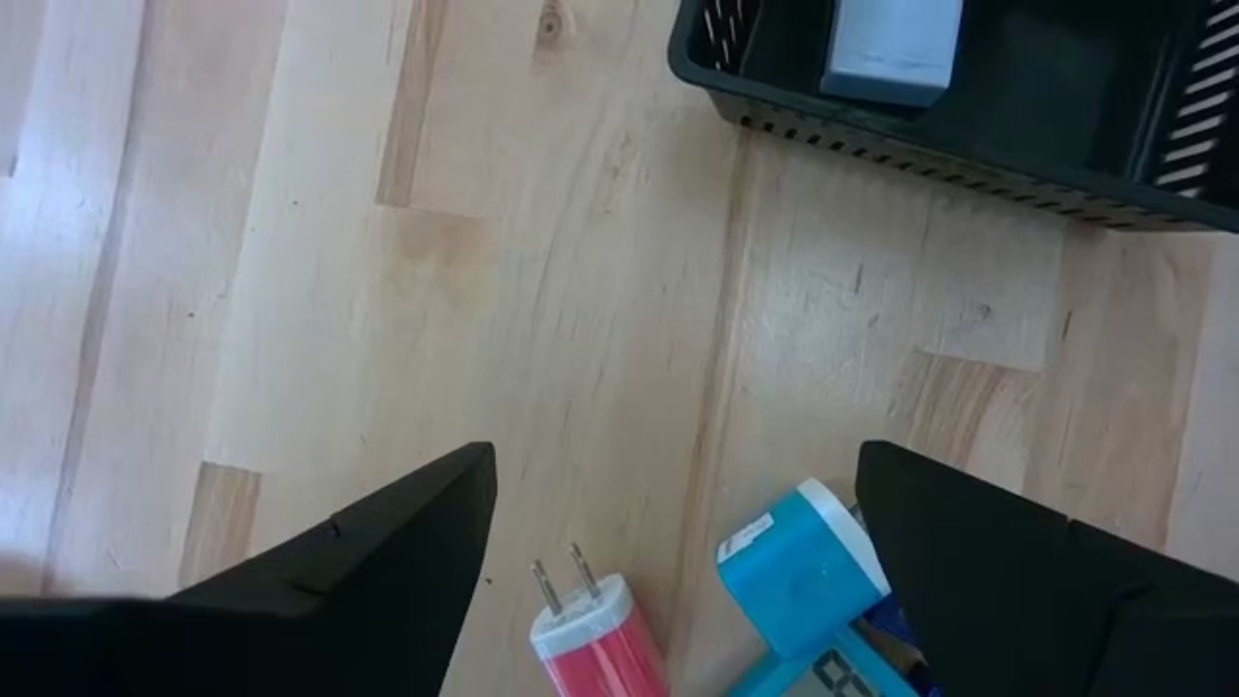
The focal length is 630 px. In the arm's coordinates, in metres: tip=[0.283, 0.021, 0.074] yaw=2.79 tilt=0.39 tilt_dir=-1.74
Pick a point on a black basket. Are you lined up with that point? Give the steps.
Black basket: pixel (1081, 126)
Going straight down, the gripper lands at: (679, 422)
Error right in the image ≈ 0.124 m
Error up in the image ≈ 0.090 m
Image right, in the arm's axes = (cos(yaw), sin(yaw)) = (cos(2.79), sin(2.79)) = (-0.939, 0.344)
Image up, in the arm's axes = (-sin(yaw), cos(yaw)) = (-0.344, -0.939)
Move = error right * image right + error up * image up = 0.124 * (-0.939, 0.344) + 0.090 * (-0.344, -0.939) = (-0.147, -0.042) m
Goal = tip + move = (0.283, 0.021) + (-0.147, -0.042) = (0.136, -0.021) m
Distance to move = sqrt((-0.147)^2 + (-0.042)^2) = 0.153 m
Lined up (within 0.02 m)? 0.153 >= 0.02, so no
